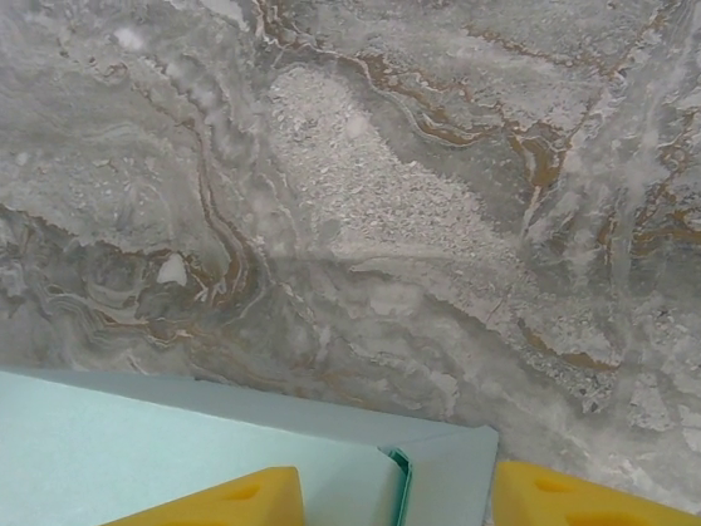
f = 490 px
Left of the end effector or right of it, where's the light blue paper box seen at (84, 455)? Tell me briefly.
Answer: left
Quick check: fingertips to the light blue paper box seen at (84, 455), along the approach axis, how far? Tell me briefly.
Answer: That'd be 2.3 centimetres.
